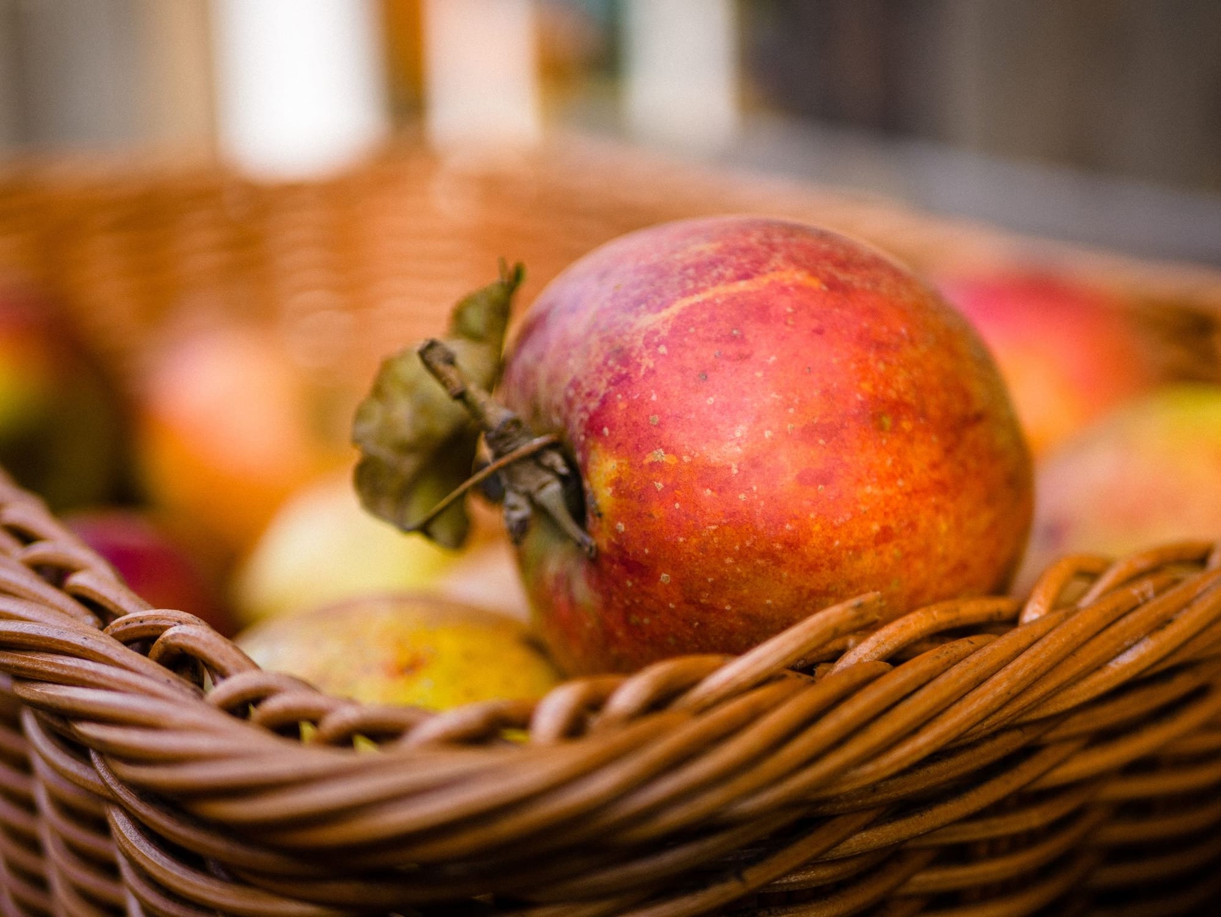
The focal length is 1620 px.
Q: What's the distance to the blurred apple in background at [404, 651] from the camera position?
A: 10.4 inches.
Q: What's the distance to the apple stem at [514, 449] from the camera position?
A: 9.3 inches.
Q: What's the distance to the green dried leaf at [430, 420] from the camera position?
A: 9.8 inches.
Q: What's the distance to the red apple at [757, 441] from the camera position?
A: 8.7 inches.
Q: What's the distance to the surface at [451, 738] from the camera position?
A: 7.4 inches.
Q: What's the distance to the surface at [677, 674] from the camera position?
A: 7.6 inches.
